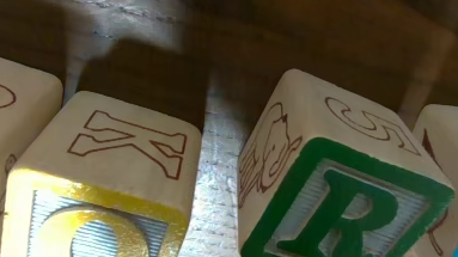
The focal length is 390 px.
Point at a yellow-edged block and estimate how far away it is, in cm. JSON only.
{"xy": [101, 187], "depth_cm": 6.3}
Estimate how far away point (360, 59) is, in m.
0.085
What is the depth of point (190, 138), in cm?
8.5
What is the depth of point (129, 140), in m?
0.075
